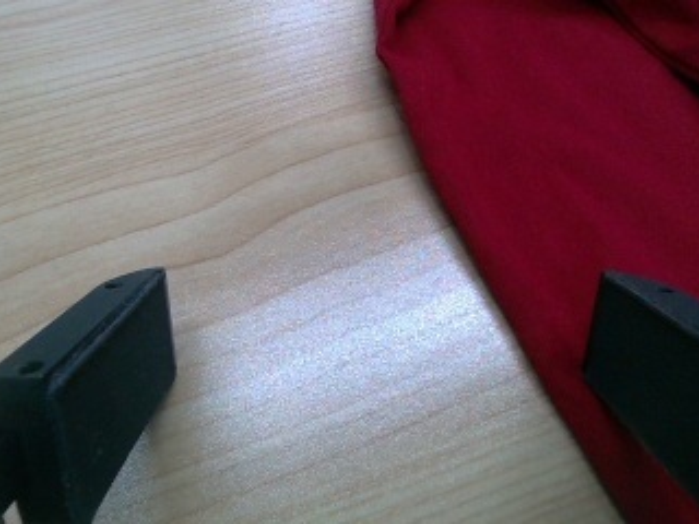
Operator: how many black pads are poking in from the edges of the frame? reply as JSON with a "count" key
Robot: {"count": 2}
Operator: From this vantage point, how far off is the point at (420, 53)? Round it. Use a full sentence.
Robot: The distance from the camera to the point at (420, 53) comes out to 14 centimetres.
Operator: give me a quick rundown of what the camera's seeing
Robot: A close-up of a light surface with a wood-grain pattern, with a dark red cloth lying over the right side. Black gripper fingers come in from the lower left and lower right, and light is reflecting off the surface between them.
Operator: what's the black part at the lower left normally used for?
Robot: Gripping and picking up objects
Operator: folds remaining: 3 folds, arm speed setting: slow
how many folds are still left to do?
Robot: There are 3 folds left to do.
